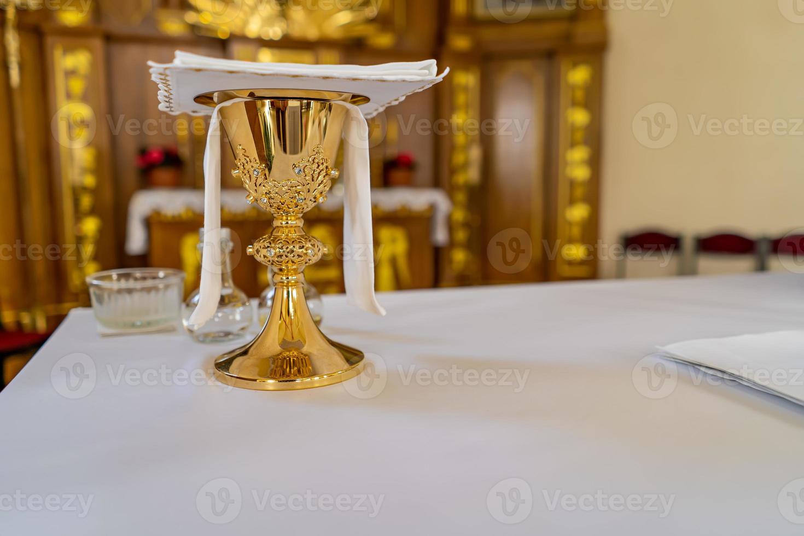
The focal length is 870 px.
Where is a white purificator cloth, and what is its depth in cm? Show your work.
Position in the image: (287, 77)
Edges: (153, 80), (447, 72)
Span in pixels = sqrt((447 - 153)^2 + (80 - 72)^2) = 294 px
Real span: about 21.8 cm
Distance = focal length * real span / span in pixels = 870 * 21.8 / 294 = 64.5 cm
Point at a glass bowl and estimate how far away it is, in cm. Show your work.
Position in the image: (137, 297)
Edges: (90, 298), (182, 296)
Span in pixels = sqrt((182 - 90)^2 + (298 - 296)^2) = 92 px
Real span: about 9.0 cm
Distance = focal length * real span / span in pixels = 870 * 9.0 / 92 = 85.1 cm
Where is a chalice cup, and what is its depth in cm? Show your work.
Position in the image: (287, 193)
Edges: (283, 92), (290, 388)
Span in pixels = sqrt((290 - 283)^2 + (388 - 92)^2) = 296 px
Real span: about 23.6 cm
Distance = focal length * real span / span in pixels = 870 * 23.6 / 296 = 69.4 cm
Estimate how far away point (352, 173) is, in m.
0.742
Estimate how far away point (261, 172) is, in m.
0.689
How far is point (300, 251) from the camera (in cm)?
70.2
